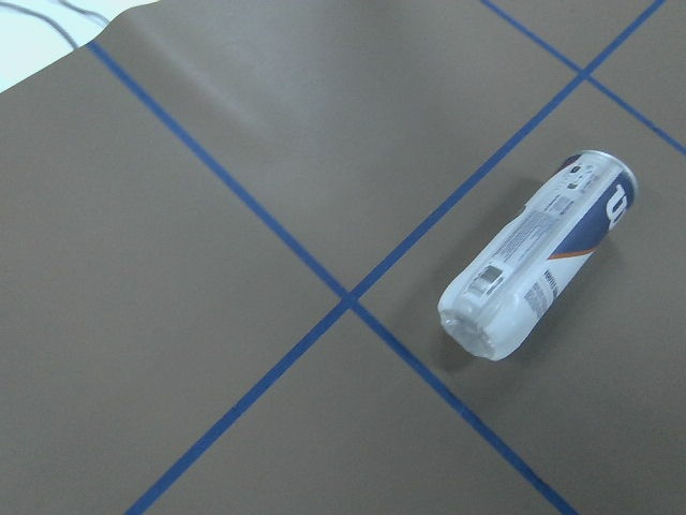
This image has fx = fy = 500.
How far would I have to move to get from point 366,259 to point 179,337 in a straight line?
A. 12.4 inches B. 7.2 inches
B. 7.2 inches
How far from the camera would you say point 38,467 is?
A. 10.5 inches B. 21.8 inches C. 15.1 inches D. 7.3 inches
C. 15.1 inches
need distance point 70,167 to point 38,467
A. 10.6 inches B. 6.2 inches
A. 10.6 inches
